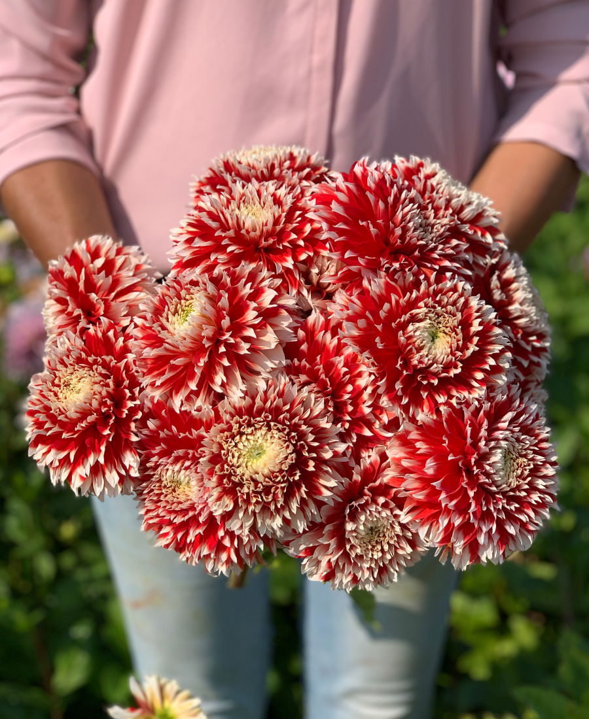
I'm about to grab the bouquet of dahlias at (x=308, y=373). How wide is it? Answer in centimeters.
33.2 cm.

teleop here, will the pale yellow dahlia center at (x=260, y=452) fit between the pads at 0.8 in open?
No.

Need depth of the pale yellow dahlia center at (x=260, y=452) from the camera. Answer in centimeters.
65.6 cm.

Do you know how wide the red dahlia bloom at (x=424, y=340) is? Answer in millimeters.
123 mm.

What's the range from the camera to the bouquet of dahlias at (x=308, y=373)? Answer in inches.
26.5 in.

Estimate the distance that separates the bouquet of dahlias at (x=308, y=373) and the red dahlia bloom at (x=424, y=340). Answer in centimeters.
7.9 cm.

